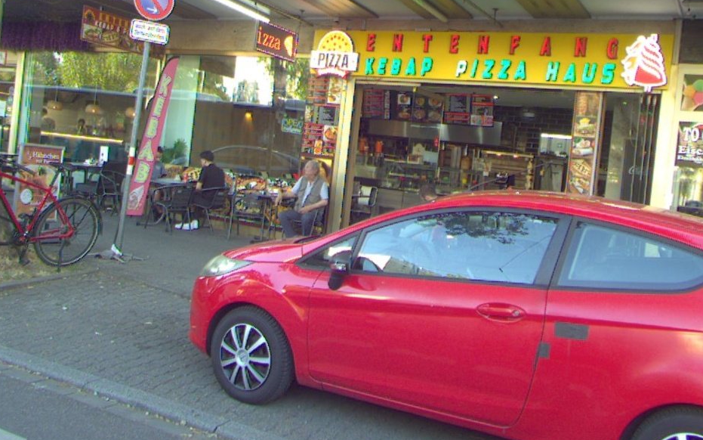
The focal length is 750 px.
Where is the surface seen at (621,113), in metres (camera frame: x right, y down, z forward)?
(4.55, -1.74, 12.65)

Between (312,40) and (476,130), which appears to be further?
(476,130)

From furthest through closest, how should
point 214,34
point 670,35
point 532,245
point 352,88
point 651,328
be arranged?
point 214,34, point 352,88, point 670,35, point 532,245, point 651,328

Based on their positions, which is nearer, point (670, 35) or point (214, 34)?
point (670, 35)

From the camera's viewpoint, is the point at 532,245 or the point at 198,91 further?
the point at 198,91

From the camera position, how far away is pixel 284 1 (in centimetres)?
1033

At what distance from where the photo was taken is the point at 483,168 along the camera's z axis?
13.8m

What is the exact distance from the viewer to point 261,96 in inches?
470

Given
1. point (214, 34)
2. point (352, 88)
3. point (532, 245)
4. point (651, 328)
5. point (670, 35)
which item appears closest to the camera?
point (651, 328)

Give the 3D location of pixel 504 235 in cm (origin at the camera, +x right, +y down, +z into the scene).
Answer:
(85, 8, 419)

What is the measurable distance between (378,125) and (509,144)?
2.80 meters

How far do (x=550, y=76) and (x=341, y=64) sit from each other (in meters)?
3.07

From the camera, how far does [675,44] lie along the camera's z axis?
883cm

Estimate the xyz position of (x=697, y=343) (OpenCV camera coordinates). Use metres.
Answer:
(1.61, 0.55, 3.56)

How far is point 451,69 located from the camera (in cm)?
1011

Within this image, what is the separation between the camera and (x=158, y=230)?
440 inches

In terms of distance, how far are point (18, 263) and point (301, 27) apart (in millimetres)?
5748

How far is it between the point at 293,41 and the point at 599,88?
4.27m

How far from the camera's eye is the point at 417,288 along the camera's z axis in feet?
13.6

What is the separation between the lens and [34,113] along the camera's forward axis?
47.6ft

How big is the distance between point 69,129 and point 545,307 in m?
19.7

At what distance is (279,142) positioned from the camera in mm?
15117

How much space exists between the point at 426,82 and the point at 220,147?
473 cm
